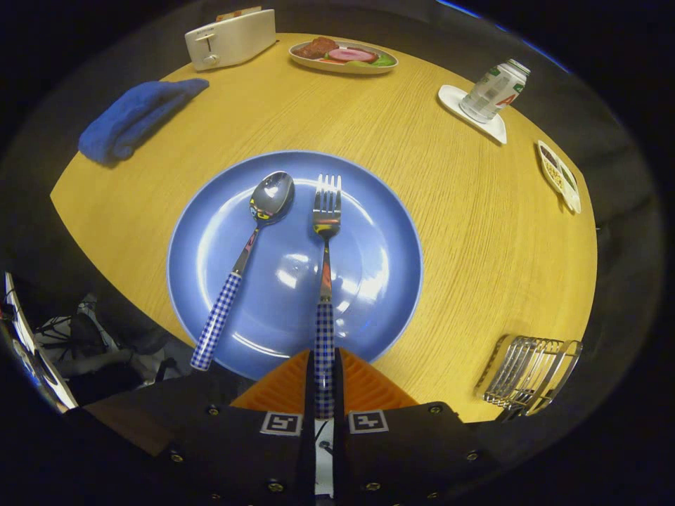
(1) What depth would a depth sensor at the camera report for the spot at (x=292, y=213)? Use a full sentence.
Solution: The spot at (x=292, y=213) sits 18.5 cm from the camera.
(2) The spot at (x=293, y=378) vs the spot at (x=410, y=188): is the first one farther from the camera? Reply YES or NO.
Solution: NO.
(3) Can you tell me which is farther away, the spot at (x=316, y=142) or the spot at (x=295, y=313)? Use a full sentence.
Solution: Measured from the camera, the farther of the spot at (x=316, y=142) and the spot at (x=295, y=313) is the spot at (x=316, y=142).
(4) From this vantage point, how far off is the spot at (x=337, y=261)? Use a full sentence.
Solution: The distance from the camera to the spot at (x=337, y=261) is 18.3 cm.
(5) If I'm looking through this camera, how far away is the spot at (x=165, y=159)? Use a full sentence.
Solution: In camera coordinates, the spot at (x=165, y=159) has a depth of 19.1 cm.
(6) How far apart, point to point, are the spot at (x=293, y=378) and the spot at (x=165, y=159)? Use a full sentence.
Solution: A string stretched from the spot at (x=293, y=378) to the spot at (x=165, y=159) would measure 29.4 cm.
